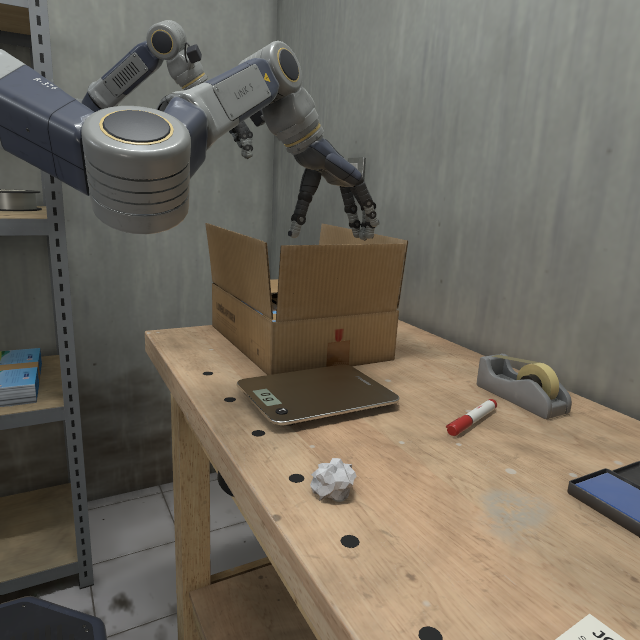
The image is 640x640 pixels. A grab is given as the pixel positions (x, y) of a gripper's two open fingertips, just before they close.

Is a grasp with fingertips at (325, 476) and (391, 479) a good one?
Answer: No

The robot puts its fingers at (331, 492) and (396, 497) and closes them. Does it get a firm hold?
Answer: No

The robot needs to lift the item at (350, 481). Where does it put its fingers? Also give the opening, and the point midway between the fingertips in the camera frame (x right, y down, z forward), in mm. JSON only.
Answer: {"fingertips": [[301, 484], [364, 489]], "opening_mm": 71, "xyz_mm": [15, 187, 574]}

